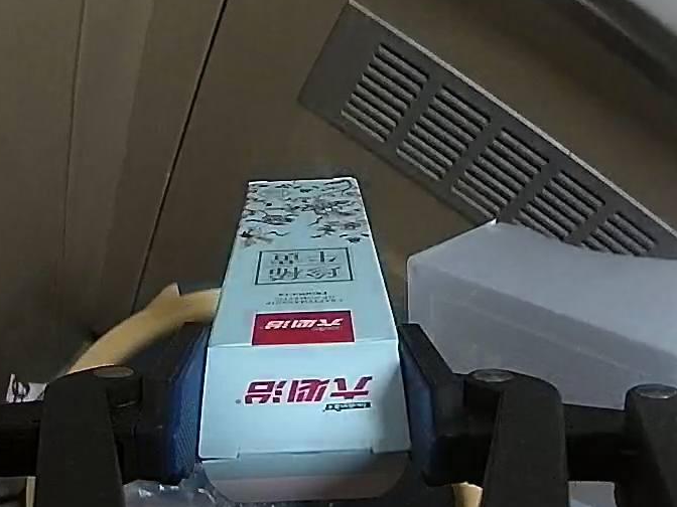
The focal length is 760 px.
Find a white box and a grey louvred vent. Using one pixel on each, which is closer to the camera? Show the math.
White box: pixel (303, 412), depth ≈ 12.3 cm
Grey louvred vent: pixel (376, 86), depth ≈ 39.7 cm
Comparison: 12.3 < 39.7
Answer: white box
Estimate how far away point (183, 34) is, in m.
0.441
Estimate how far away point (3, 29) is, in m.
0.307
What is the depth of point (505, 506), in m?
0.070
